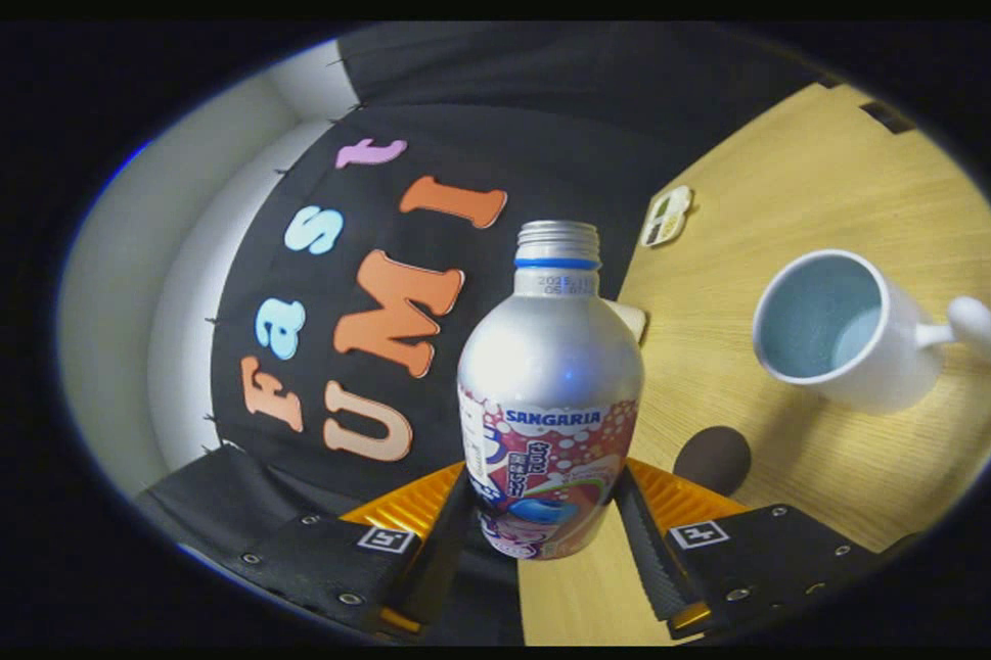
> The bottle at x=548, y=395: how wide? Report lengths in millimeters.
58 millimeters
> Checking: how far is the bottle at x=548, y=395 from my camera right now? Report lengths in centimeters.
8.9 centimeters
